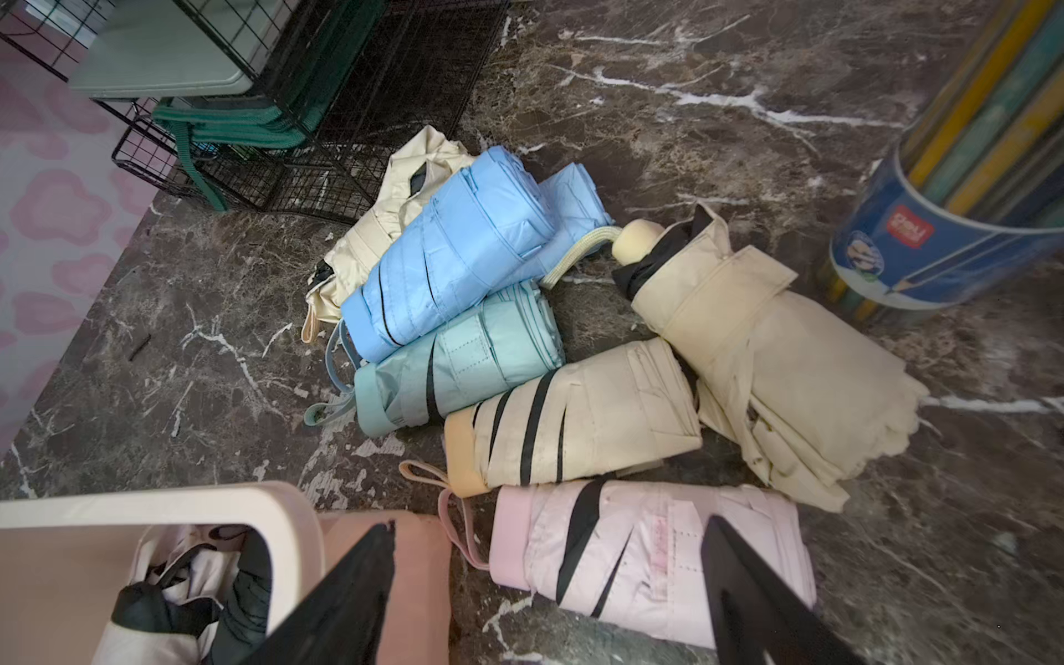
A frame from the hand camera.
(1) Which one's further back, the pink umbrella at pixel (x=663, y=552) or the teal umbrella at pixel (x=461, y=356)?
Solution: The teal umbrella
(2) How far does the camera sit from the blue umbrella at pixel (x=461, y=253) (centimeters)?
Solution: 23.4 centimeters
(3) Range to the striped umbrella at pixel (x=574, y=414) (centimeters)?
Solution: 21.1 centimeters
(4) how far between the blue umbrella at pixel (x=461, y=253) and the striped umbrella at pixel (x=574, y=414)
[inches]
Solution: 4.5 inches
